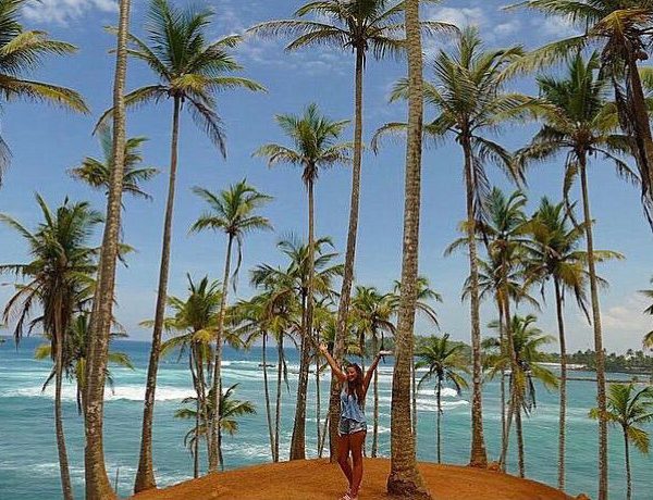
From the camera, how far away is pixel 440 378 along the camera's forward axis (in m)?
35.5

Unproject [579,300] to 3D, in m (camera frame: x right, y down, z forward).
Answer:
(9.15, 1.83, 21.53)

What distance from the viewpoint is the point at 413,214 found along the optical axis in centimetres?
945

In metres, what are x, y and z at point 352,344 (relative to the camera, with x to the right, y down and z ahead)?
(1.49, 5.47, 34.59)

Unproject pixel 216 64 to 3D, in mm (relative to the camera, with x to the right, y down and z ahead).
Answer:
(-2960, -4971, 15961)

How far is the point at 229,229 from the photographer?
81.9 feet

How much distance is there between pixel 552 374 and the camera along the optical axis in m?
25.2

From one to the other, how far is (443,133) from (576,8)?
15.6 ft

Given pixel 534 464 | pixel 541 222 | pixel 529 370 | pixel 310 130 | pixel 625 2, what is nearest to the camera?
pixel 625 2

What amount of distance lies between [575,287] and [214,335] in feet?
47.6

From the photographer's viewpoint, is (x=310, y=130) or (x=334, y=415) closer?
(x=334, y=415)

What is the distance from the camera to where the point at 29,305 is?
21.2 m

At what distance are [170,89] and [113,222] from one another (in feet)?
18.1

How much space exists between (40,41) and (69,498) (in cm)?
1398

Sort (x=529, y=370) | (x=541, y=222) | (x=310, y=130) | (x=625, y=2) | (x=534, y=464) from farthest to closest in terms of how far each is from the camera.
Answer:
(x=534, y=464) → (x=529, y=370) → (x=541, y=222) → (x=310, y=130) → (x=625, y=2)

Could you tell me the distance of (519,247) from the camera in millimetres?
23812

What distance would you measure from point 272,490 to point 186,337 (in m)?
18.9

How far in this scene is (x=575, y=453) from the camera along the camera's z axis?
50688 mm

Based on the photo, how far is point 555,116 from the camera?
15.7 metres

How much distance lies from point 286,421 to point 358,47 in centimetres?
5714

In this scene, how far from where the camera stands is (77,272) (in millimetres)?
20938

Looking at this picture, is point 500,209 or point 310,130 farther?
point 500,209
